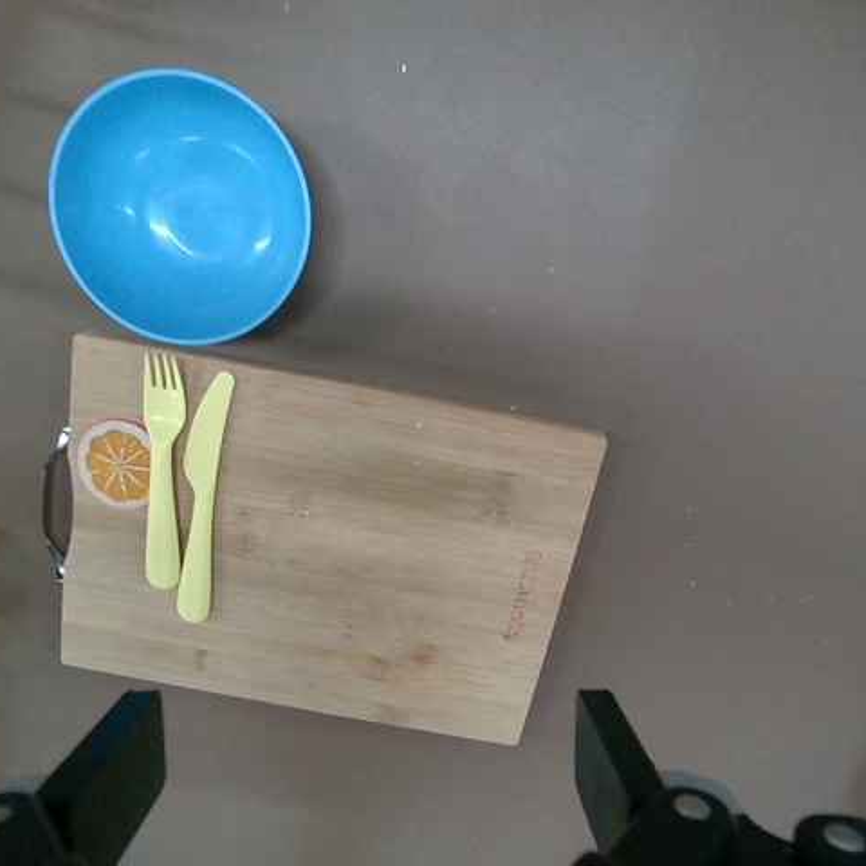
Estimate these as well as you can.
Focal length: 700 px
From the end effector fingertips to the orange at (114, 446) it is 32.7cm.
The fingertips would draw even with the wooden cutting board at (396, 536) after a forward move of 28.5cm.
